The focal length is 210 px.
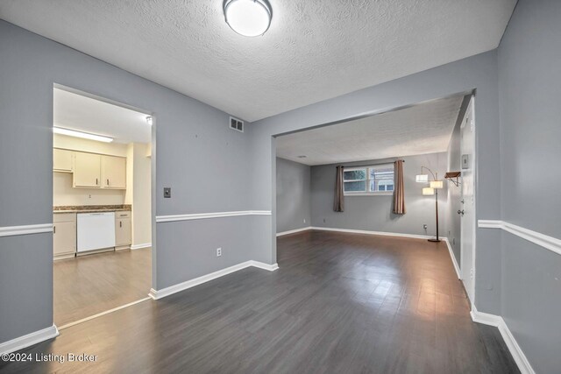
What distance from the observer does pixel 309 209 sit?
27.1 ft

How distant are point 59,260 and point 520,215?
256 inches

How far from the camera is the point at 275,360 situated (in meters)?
1.49

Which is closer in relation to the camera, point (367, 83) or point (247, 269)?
point (367, 83)

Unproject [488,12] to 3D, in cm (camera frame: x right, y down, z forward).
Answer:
(151, -126, 151)

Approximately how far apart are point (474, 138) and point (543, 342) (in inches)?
66.3

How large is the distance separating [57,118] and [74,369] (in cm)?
375

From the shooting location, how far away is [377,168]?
7.04 metres

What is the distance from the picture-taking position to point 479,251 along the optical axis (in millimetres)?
1967

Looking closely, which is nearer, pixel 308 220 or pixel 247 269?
pixel 247 269

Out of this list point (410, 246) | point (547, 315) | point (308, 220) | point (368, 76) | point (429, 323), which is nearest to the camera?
point (547, 315)

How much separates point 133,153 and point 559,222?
20.8 feet

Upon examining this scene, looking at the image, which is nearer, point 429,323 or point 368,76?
point 429,323

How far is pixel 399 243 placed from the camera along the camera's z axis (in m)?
5.49

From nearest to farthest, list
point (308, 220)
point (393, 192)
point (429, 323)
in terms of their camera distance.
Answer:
point (429, 323) → point (393, 192) → point (308, 220)

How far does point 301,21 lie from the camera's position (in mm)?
1584

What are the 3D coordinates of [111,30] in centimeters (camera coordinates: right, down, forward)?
(-135, -126, 168)

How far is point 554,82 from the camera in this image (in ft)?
3.51

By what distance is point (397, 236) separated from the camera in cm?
645

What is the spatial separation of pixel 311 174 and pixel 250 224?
5.12m

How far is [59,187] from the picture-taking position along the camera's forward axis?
4.38 metres

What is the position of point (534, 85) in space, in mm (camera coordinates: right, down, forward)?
(1537, -616, 1266)

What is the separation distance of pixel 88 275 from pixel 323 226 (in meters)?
6.60
